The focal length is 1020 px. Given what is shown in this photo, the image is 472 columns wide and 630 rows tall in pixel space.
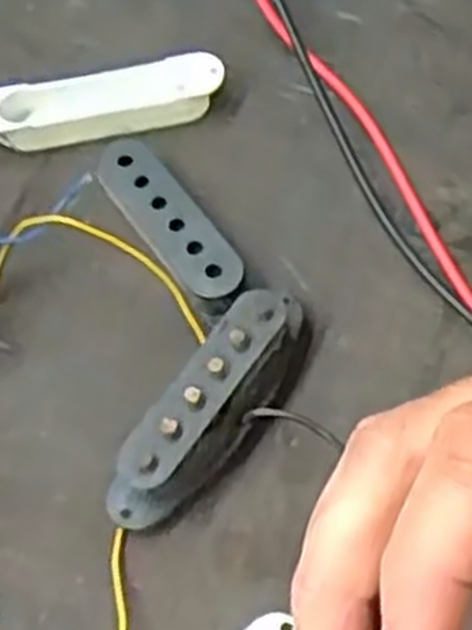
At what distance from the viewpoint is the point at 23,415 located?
30.7 cm

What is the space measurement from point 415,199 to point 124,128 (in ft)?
0.334

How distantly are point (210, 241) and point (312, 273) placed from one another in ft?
0.110

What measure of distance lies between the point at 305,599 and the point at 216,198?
0.154m

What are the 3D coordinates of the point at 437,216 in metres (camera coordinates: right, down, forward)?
(0.065, -0.032, 0.323)

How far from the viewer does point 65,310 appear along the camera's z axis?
0.322 metres

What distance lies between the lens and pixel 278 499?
0.934 ft

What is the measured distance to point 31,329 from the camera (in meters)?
0.321

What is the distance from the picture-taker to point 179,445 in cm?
27.6

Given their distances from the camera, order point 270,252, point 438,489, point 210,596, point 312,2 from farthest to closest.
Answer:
point 312,2 → point 270,252 → point 210,596 → point 438,489

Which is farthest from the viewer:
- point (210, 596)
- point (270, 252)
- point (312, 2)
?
point (312, 2)

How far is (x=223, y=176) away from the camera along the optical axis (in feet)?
1.104

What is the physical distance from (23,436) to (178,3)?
175 millimetres

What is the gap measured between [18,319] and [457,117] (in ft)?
0.516

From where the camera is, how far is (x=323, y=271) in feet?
1.044

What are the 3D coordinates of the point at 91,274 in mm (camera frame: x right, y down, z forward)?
(-44, -13, 326)

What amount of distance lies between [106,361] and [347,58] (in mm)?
137

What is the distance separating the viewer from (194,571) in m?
0.281

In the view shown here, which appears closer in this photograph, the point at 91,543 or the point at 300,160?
the point at 91,543

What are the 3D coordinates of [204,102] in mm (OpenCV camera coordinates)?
(-11, -72, 346)

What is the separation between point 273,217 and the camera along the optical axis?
0.328 meters

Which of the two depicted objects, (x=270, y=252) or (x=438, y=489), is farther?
(x=270, y=252)
